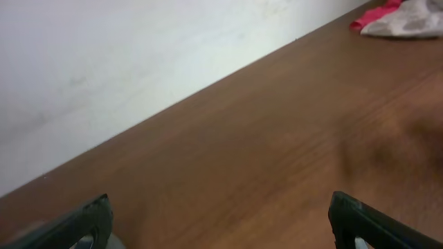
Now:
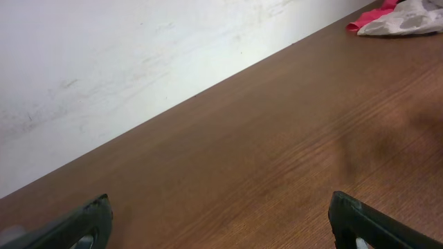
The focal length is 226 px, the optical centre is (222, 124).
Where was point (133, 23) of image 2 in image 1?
[139, 19]
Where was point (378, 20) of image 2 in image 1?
[382, 20]
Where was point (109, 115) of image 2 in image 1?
[116, 110]
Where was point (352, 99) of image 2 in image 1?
[353, 103]
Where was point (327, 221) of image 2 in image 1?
[327, 222]
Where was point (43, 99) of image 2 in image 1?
[52, 95]
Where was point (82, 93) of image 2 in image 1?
[89, 89]
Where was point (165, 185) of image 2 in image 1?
[175, 183]
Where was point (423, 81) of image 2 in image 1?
[421, 88]
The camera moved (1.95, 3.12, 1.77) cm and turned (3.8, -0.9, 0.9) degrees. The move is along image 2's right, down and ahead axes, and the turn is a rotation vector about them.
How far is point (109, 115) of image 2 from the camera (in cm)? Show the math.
Match in image 1: (116, 110)
Lens distortion: small
Corrected for the turn = (116, 110) rotated by (-3.8, 0.9, -0.9) degrees = (120, 127)
Shift in y = 127 - 115 = 12 px
Pixels from centre = 127 - 124 = 3 px
Depth = (focal length * move down - pixels from centre * move ahead) / shift = (226 * 3.12 - 3 * 1.77) / 12 = (705.12 - 5.31) / 12 = 699.81 / 12 = 58.3 cm
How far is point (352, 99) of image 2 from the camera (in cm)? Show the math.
Match in image 1: (353, 103)
Lens distortion: small
Corrected for the turn = (353, 103) rotated by (-3.8, 0.9, -0.9) degrees = (357, 116)
Shift in y = 116 - 99 = 17 px
Pixels from centre = 116 - 124 = -8 px
Depth = (focal length * move down - pixels from centre * move ahead) / shift = (226 * 3.12 - (-8) * 1.77) / 17 = (705.12 - (-14.16)) / 17 = 719.28 / 17 = 42.3 cm
